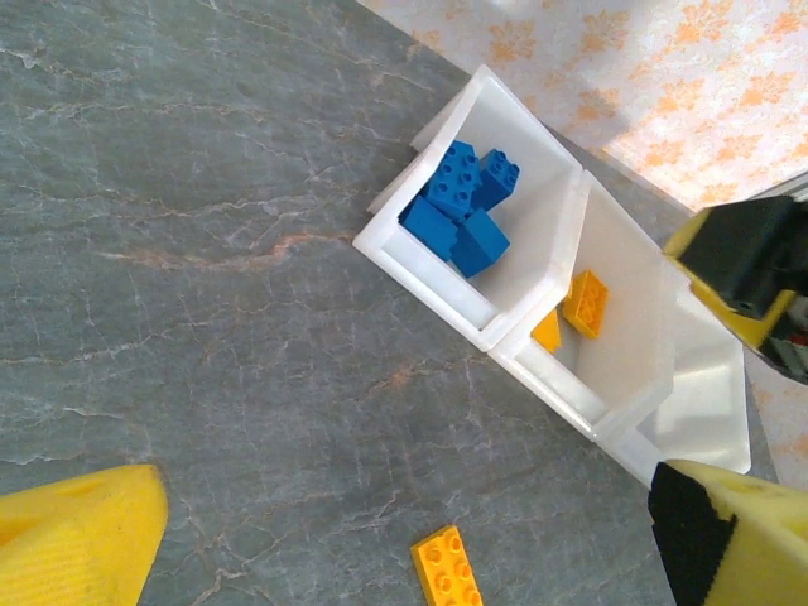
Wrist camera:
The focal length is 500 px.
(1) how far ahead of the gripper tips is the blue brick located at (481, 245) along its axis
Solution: Around 11.2 inches.
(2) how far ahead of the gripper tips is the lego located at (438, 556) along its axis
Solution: Around 4.9 inches.
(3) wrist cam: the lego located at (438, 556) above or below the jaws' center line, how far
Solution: 7.3 inches down.
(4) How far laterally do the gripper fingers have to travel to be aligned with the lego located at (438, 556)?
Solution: 0.8 inches to the right.
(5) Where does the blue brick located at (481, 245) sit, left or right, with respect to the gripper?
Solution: Right.
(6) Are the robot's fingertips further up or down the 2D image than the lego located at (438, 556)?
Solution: Up.
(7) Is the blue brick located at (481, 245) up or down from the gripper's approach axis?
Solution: Down.
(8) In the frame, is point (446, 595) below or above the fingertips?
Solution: Below.
